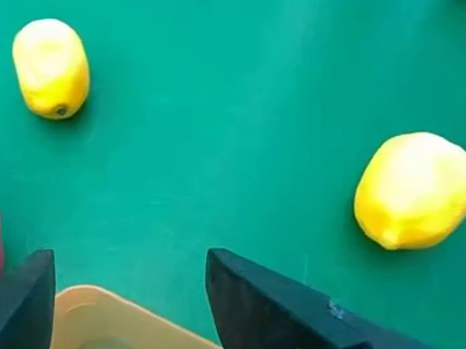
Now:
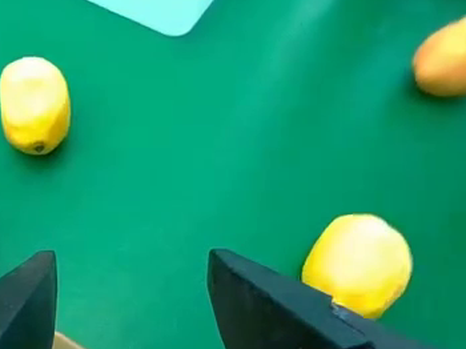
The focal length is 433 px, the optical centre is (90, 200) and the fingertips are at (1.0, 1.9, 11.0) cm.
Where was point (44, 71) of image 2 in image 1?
[57, 32]
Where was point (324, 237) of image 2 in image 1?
[375, 163]
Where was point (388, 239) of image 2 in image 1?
[448, 156]
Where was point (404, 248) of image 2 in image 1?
out of view
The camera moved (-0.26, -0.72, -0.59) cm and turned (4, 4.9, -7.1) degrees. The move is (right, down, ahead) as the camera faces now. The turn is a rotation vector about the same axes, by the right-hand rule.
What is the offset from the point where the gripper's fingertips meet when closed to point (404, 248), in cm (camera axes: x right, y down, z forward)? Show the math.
Same point in image 1: out of view, so can't triangulate
Depth by eye ≈ 23.7 cm
Right of the camera ≈ 17.4 cm
Down from the camera ≈ 2.7 cm
Offset = (right, down, depth) - fingertips = (17.4, 2.7, 23.7) - (1.0, 1.9, 11.0) = (16.4, 0.8, 12.7) cm
If I closed now, would that point be between the fingertips? no
